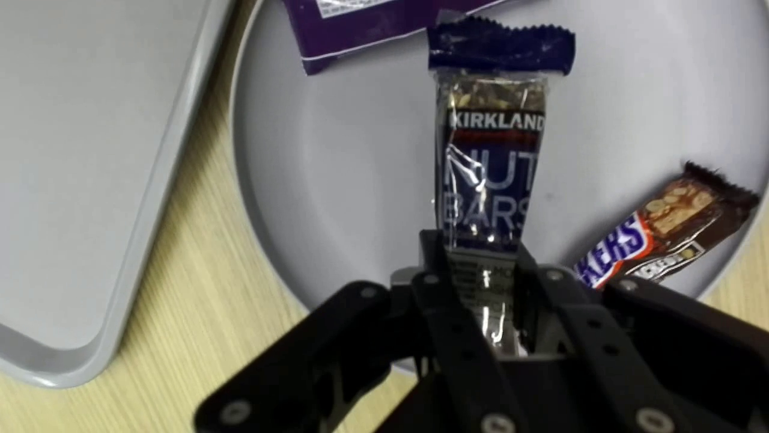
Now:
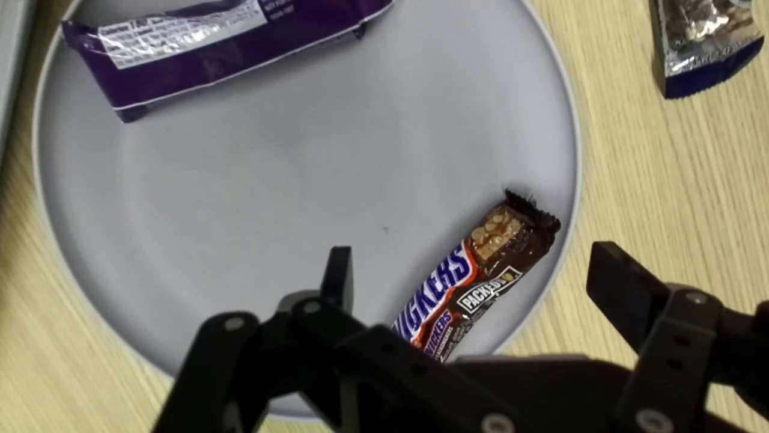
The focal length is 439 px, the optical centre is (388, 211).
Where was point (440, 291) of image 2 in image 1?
[607, 263]
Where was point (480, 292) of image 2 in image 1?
[650, 269]
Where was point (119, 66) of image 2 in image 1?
[323, 15]
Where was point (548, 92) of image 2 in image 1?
[751, 58]
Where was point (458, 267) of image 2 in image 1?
[629, 239]
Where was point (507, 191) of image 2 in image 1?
[688, 164]
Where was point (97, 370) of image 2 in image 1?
[249, 312]
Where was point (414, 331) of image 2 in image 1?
hidden
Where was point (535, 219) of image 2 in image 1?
[726, 194]
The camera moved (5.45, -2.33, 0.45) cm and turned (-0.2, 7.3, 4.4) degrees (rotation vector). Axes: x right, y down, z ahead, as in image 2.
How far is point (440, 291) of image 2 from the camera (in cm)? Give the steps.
Same point in image 1: (607, 263)
Lens distortion: small
Without the rotation = (607, 263) rotated by (0.2, -7.3, -4.4) degrees = (544, 245)
Shift in x = 544 - 440 = 104 px
Pixels from centre = 544 - 388 = 156 px
Depth = (focal length * move right - pixels from centre * move ahead) / shift = (439 * 5.45 - 156 * 0.45) / 104 = (2392.55 - 70.2) / 104 = 2322.35 / 104 = 22.3 cm
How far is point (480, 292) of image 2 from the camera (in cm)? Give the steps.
Same point in image 1: (650, 269)
Lens distortion: small
Without the rotation = (650, 269) rotated by (0.2, -7.3, -4.4) degrees = (582, 247)
Shift in x = 582 - 480 = 102 px
Pixels from centre = 582 - 388 = 194 px
Depth = (focal length * move right - pixels from centre * move ahead) / shift = (439 * 5.45 - 194 * 0.45) / 102 = (2392.55 - 87.3) / 102 = 2305.25 / 102 = 22.6 cm
